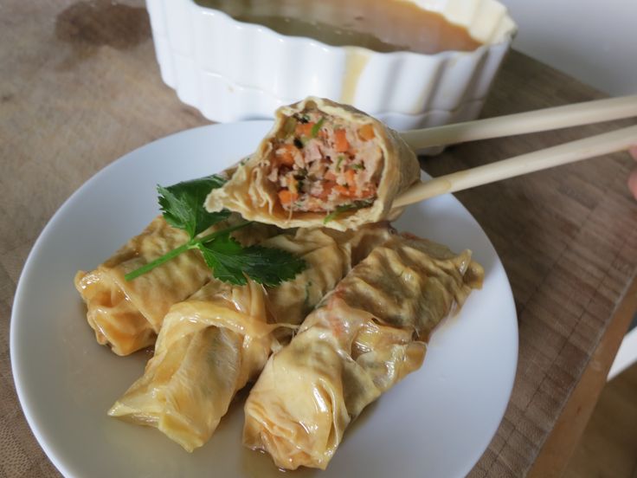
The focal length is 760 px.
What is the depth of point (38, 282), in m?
0.282
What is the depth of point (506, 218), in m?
0.390
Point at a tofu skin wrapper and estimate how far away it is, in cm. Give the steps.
Location: (233, 336)
Edges: (131, 422), (386, 224)
Size in pixels = sqrt((386 - 131)^2 + (422 - 224)^2) = 323 px
Physical size ≈ 11.8 cm
Depth = focal length * physical size / size in pixels = 760 * 11.8 / 323 = 27.8 cm
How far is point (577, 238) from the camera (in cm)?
38.7
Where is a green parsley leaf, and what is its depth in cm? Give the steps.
Location: (249, 262)
Edges: (199, 249), (303, 269)
Size in pixels = sqrt((303 - 199)^2 + (269 - 249)^2) = 106 px
Physical size ≈ 4.1 cm
Depth = focal length * physical size / size in pixels = 760 * 4.1 / 106 = 29.4 cm
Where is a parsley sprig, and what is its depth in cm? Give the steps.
Location: (218, 241)
Edges: (159, 203), (289, 279)
Size in pixels = sqrt((289 - 159)^2 + (279 - 203)^2) = 151 px
Physical size ≈ 5.9 cm
Depth = focal length * physical size / size in pixels = 760 * 5.9 / 151 = 29.7 cm
